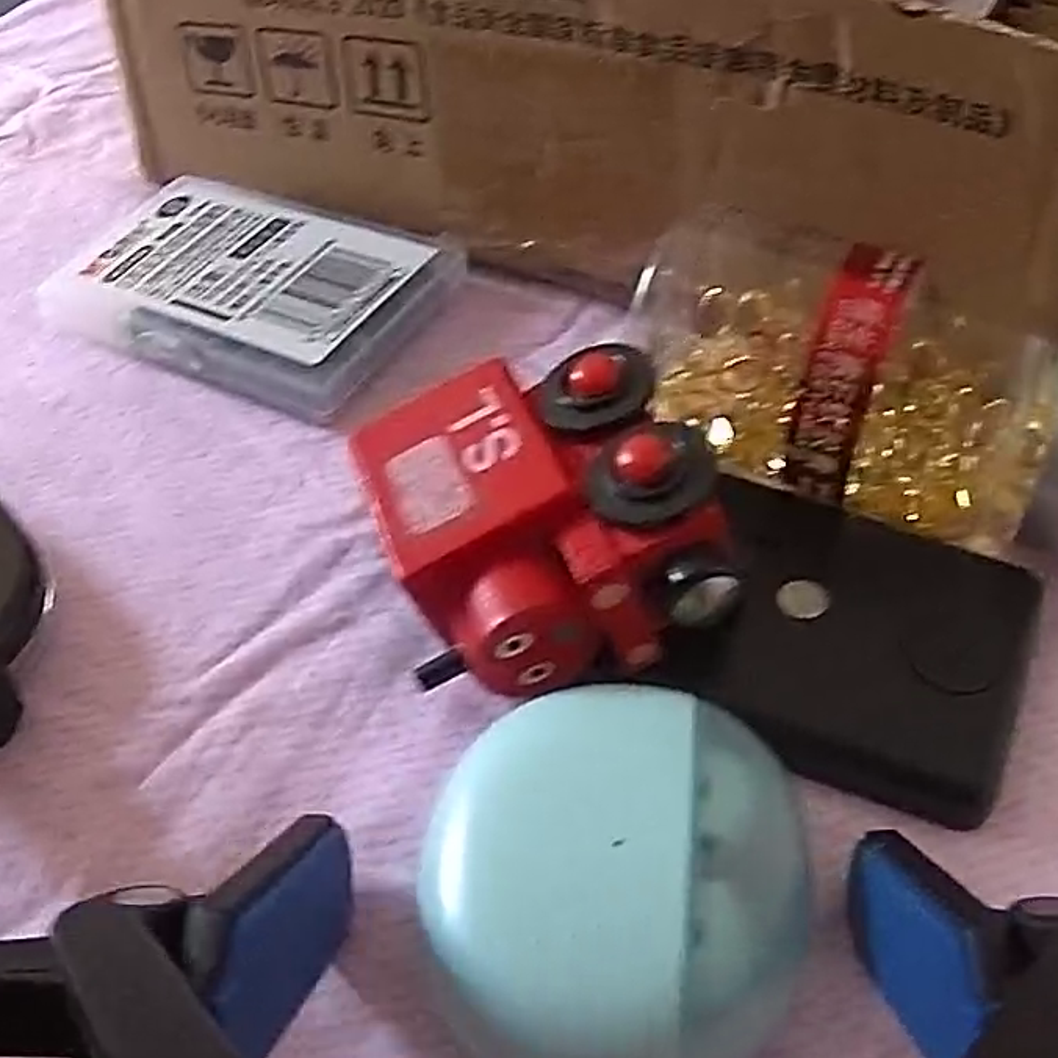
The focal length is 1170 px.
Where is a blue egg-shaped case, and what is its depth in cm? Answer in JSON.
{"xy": [620, 897], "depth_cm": 12.2}
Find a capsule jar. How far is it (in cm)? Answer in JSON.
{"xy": [878, 396], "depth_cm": 18.4}
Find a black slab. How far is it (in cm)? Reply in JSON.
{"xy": [894, 662], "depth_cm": 18.0}
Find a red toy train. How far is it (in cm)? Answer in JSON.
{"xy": [550, 521], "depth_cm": 16.7}
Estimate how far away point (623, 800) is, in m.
0.13
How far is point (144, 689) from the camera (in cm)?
18.4
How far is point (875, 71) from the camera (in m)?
0.19
